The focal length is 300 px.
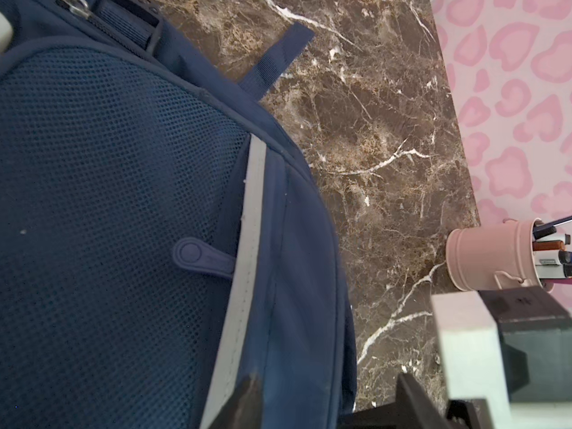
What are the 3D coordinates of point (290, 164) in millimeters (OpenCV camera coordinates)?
(4, -30, 200)

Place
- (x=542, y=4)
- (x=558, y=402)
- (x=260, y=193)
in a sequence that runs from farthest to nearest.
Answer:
1. (x=542, y=4)
2. (x=260, y=193)
3. (x=558, y=402)

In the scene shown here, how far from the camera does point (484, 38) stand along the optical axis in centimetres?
52.0

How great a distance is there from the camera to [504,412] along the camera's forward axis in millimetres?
94

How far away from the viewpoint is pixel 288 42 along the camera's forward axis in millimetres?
330

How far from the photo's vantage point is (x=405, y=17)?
47.8 cm

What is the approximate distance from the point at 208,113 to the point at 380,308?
0.902 ft

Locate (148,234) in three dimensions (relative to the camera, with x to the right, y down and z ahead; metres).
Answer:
(-0.056, 0.008, 0.135)

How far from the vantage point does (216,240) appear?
15.5cm

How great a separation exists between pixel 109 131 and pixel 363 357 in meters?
0.296

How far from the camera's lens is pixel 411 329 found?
366 millimetres

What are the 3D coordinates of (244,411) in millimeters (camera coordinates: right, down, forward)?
(-10, 47, 78)

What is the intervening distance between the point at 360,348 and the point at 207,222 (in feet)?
0.793

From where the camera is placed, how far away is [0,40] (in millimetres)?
131

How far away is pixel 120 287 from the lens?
12.3 centimetres

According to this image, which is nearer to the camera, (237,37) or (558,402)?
(558,402)

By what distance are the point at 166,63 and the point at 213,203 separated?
0.101 meters

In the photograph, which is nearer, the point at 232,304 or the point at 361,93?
the point at 232,304

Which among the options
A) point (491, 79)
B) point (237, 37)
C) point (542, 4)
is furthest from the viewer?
point (491, 79)

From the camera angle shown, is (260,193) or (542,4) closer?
(260,193)

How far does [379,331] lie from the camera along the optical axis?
336 millimetres

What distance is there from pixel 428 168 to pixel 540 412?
1.315ft

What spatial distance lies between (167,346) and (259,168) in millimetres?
99
